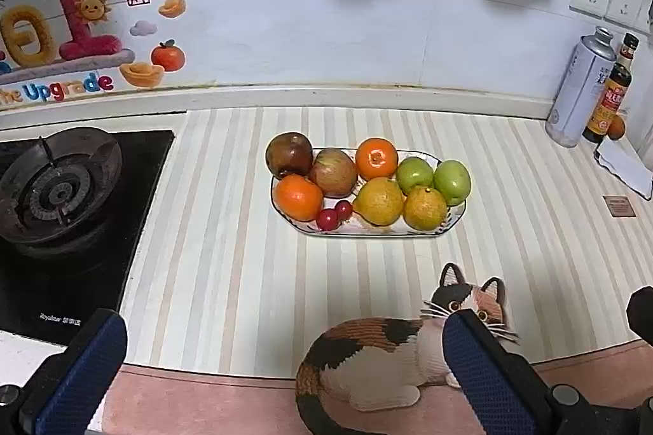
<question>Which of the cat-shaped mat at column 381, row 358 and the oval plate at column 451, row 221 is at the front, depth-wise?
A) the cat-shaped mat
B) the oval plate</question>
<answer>A) the cat-shaped mat</answer>
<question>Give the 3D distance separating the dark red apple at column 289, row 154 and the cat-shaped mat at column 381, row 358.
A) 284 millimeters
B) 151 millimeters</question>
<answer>A) 284 millimeters</answer>
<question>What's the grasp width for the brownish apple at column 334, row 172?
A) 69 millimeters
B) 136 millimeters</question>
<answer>A) 69 millimeters</answer>
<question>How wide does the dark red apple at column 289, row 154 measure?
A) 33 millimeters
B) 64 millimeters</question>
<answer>B) 64 millimeters</answer>
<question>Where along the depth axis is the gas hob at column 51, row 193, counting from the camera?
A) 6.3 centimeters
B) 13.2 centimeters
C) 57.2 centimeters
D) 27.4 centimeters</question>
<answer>C) 57.2 centimeters</answer>
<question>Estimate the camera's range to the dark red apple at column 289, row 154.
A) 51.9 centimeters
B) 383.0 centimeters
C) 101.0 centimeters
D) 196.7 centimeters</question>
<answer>A) 51.9 centimeters</answer>
